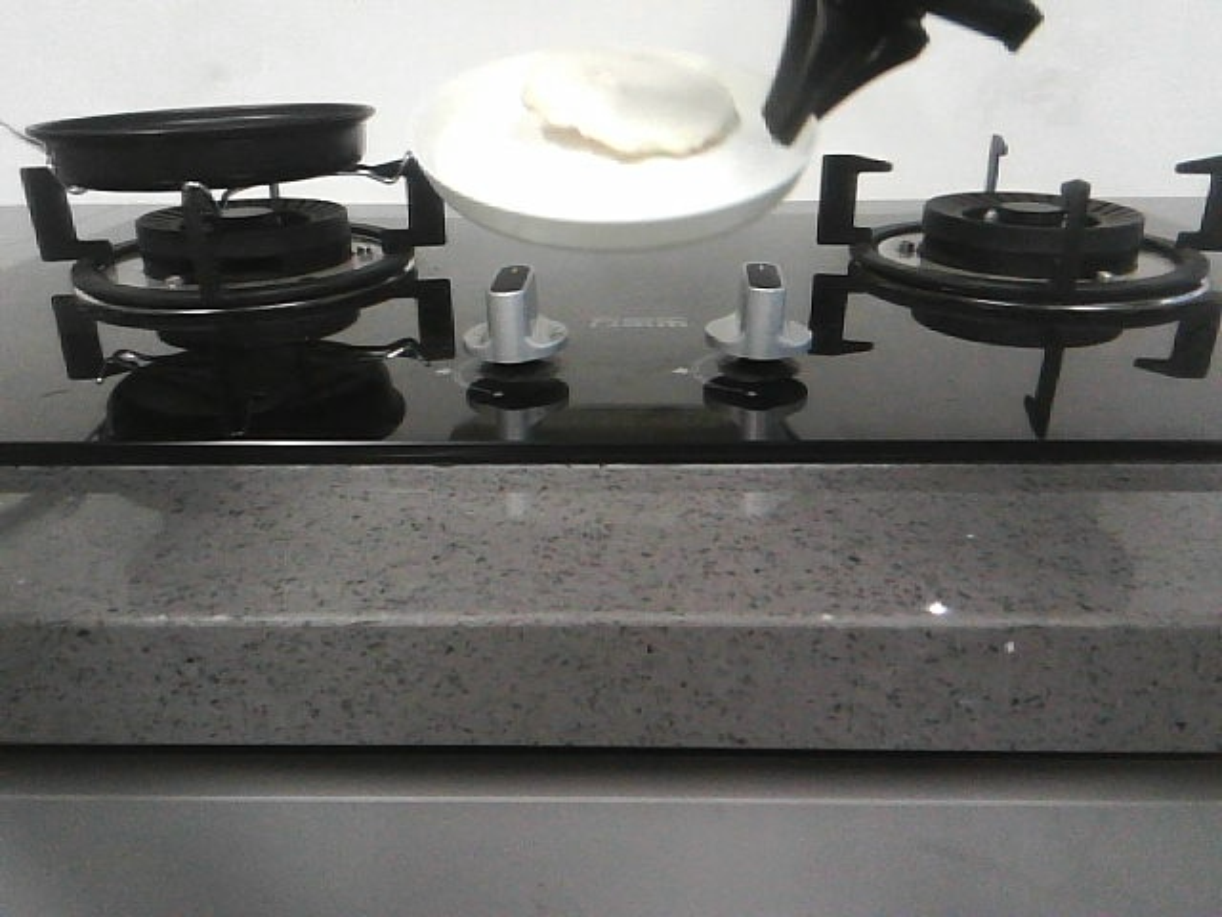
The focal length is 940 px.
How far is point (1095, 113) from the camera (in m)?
0.754
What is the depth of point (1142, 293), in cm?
44.7
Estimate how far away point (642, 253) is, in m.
0.805
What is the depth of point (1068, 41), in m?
0.736
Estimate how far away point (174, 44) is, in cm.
75.1
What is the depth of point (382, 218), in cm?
79.4
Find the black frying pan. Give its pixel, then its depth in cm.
(249, 146), 42.9 cm
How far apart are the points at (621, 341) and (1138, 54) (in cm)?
46.8
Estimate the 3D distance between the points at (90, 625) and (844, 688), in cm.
18.9
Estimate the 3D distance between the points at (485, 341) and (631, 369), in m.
0.499
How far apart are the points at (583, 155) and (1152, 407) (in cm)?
65.3
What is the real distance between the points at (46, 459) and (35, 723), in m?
0.104
